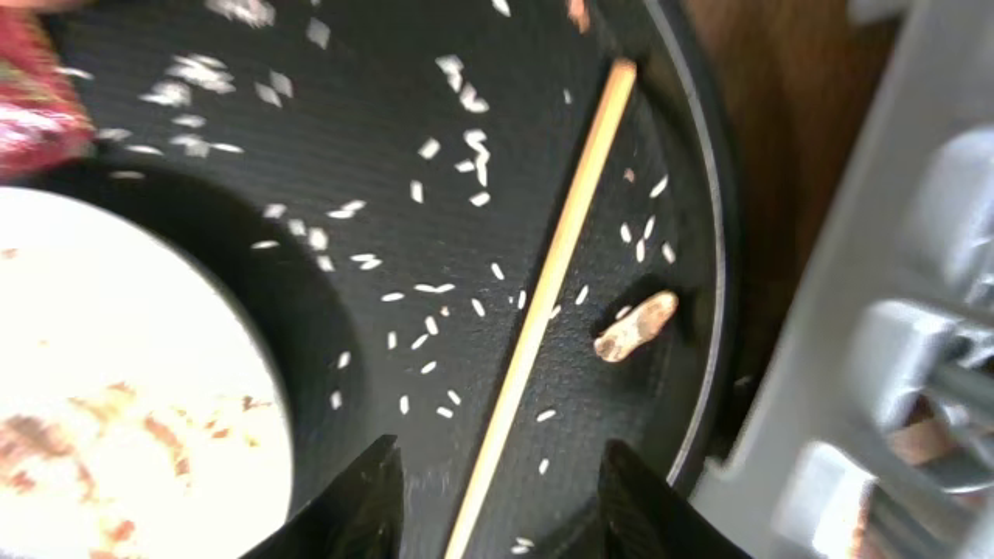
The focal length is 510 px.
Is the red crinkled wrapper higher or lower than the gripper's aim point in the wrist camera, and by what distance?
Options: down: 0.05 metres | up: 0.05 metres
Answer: up: 0.05 metres
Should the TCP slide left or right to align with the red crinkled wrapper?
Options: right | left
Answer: left
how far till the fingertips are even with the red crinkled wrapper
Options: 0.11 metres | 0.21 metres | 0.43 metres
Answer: 0.11 metres
